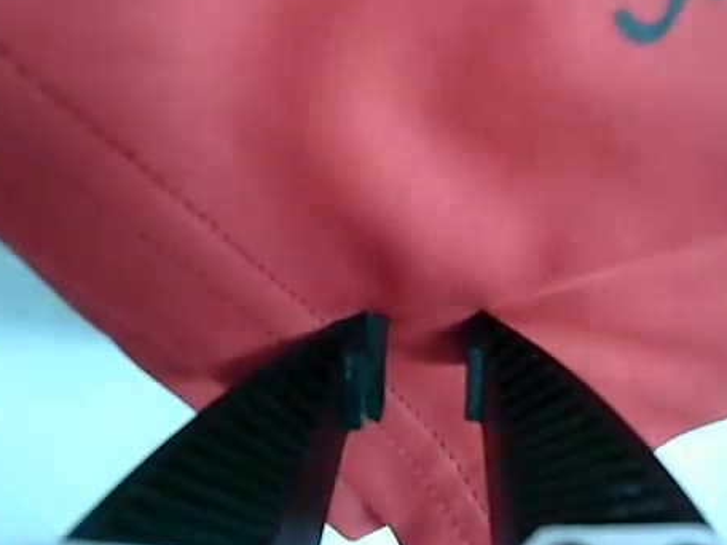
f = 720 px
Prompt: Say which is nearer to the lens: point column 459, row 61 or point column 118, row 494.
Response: Point column 118, row 494.

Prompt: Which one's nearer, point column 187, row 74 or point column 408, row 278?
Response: Point column 187, row 74.

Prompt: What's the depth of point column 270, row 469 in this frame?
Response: 9.4 cm.

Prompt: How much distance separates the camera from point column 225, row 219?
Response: 12.2 cm.

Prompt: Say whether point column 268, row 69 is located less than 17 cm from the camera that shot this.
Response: Yep.

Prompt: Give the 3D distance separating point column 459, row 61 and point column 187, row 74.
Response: 4.4 cm.

